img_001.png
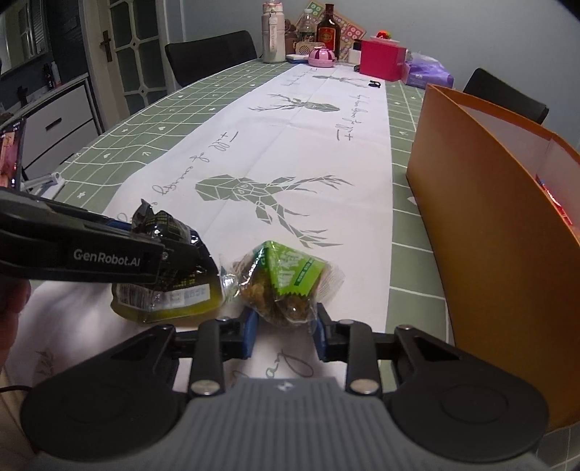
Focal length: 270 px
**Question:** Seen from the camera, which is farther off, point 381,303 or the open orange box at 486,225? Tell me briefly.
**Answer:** Probably point 381,303.

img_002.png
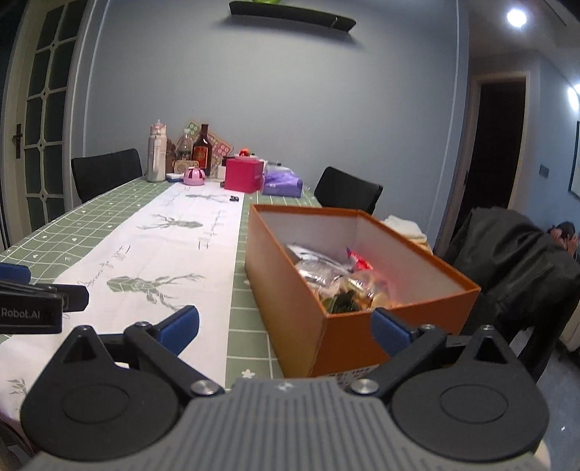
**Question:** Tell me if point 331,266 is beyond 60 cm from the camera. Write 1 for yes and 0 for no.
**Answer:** 0

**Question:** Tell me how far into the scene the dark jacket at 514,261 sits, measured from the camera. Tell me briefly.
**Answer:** Roughly 51.2 cm from the viewpoint.

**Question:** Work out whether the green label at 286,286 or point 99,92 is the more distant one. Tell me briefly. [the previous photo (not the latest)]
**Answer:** I think point 99,92.

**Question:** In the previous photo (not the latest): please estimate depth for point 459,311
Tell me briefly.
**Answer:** Approximately 15.8 cm.

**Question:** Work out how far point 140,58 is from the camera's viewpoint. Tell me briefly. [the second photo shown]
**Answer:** 97.7 cm or so.

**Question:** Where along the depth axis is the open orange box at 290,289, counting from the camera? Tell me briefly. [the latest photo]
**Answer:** Its depth is about 25.0 cm.

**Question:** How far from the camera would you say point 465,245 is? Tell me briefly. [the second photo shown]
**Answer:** Close to 65.3 cm.

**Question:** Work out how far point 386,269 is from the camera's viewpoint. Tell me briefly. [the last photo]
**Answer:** The depth is 42.4 cm.

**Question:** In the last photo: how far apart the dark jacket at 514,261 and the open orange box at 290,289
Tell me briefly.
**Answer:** 63.4 cm

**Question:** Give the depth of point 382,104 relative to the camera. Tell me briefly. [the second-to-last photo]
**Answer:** 48.3 cm or so.

